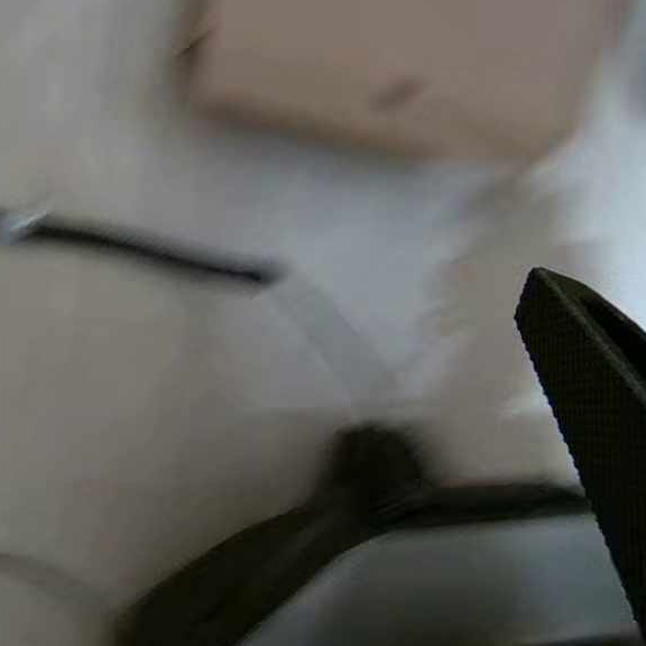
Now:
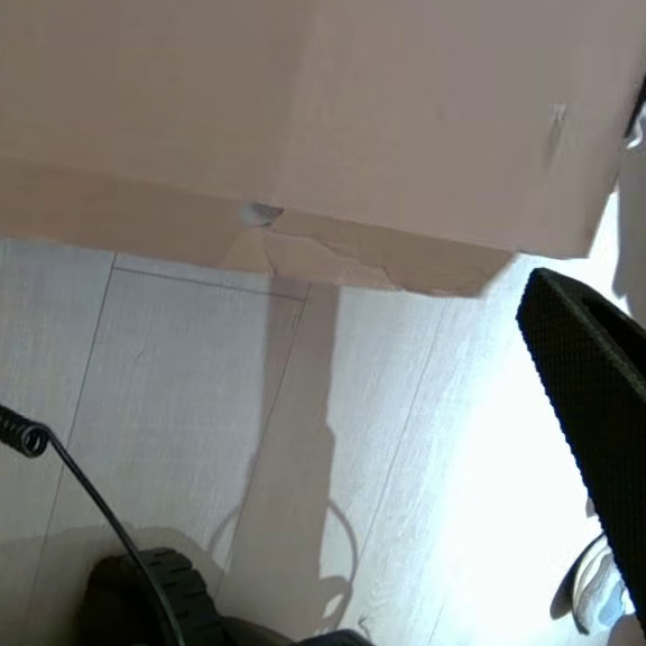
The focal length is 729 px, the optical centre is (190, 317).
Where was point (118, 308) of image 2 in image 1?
[332, 209]
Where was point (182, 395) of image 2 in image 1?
[395, 290]
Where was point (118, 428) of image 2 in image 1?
[338, 317]
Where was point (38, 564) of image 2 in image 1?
[275, 435]
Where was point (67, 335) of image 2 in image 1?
[291, 231]
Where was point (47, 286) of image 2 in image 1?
[273, 189]
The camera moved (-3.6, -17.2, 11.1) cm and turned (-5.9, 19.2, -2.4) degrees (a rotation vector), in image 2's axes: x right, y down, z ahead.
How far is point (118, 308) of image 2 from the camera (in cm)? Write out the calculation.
In image 1: (332, 209)
Lens distortion: small
Without the rotation = (332, 209) rotated by (5.9, -19.2, 2.4) degrees = (92, 133)
Parallax in y = 133 - 308 = -175 px
Pixels from centre = 133 - 317 = -184 px
Depth = (focal length * move down - pixels from centre * move ahead) / parallax = (729 * (-17.2) - (-184) * 11.1) / (-175) = (-12538.8 - (-2042.4)) / (-175) = -10496.4 / (-175) = 60.0 cm
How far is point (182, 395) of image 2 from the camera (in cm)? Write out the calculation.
In image 1: (395, 290)
Lens distortion: small
Without the rotation = (395, 290) rotated by (5.9, -19.2, 2.4) degrees = (148, 219)
Parallax in y = 219 - 395 = -176 px
Pixels from centre = 219 - 317 = -98 px
Depth = (focal length * move down - pixels from centre * move ahead) / parallax = (729 * (-17.2) - (-98) * 11.1) / (-176) = (-12538.8 - (-1087.8)) / (-176) = -11451 / (-176) = 65.1 cm
